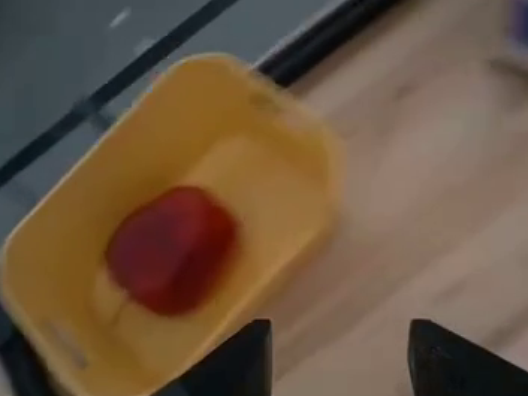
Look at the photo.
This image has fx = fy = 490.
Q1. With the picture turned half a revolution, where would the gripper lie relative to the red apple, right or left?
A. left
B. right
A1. A

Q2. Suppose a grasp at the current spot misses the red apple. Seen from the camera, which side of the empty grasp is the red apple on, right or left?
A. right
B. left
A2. B

